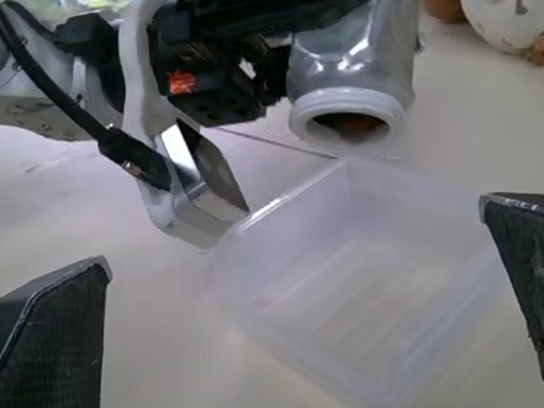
How far off is the point at x=44, y=289 from whoever took this picture?
Options: 4 cm | 8 cm | 17 cm
8 cm

How far into the scene is the point at x=295, y=341, counting from the camera?
Options: 44 cm | 24 cm | 78 cm
24 cm

What's the distance from my viewpoint to the point at x=401, y=379?
Options: 22 cm | 12 cm | 6 cm
22 cm

